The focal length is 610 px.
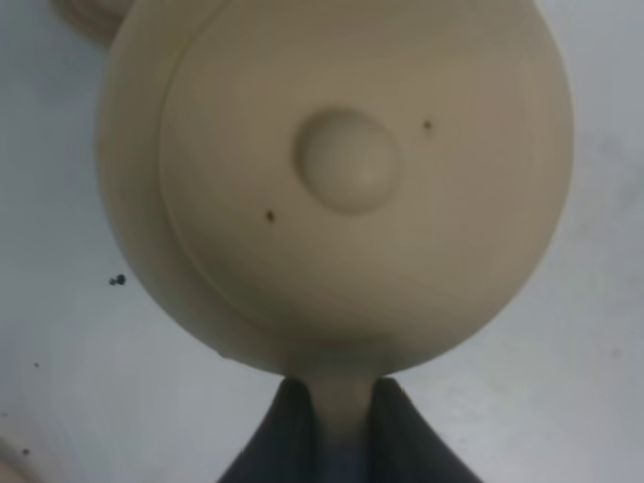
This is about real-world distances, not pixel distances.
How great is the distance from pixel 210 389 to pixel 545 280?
141 millimetres

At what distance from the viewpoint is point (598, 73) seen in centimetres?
25.1

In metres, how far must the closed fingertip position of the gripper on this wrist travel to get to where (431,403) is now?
0.132

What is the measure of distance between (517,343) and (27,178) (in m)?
0.202

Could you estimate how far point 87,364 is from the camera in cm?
23.6

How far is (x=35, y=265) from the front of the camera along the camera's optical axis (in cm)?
23.4

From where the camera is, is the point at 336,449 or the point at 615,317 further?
the point at 615,317

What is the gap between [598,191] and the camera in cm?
25.2

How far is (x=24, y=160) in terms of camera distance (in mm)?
232

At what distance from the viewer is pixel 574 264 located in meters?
0.251

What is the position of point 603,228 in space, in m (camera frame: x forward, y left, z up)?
(0.252, -0.113, 0.007)

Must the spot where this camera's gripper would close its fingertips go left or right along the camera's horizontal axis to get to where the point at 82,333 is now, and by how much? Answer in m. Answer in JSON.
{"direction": "left", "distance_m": 0.097}

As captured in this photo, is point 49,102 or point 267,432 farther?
point 49,102

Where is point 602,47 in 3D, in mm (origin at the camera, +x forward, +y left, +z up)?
(251, -112, 81)

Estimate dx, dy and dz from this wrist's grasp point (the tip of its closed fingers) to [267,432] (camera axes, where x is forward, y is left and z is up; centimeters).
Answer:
(-2.6, 1.3, 0.0)

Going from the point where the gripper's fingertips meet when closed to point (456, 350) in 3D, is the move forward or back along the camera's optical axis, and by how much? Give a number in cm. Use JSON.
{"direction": "forward", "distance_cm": 12.3}

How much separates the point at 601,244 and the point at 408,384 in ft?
0.321

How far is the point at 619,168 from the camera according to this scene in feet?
0.829

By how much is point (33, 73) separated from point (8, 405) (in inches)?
4.95

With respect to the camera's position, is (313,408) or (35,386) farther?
(35,386)

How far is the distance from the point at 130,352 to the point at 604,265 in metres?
0.193

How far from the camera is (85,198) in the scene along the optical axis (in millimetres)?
234

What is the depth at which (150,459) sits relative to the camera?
239 mm

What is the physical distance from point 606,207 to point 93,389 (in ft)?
0.711

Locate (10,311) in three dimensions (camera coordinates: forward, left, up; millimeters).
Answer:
(233, 120, -25)
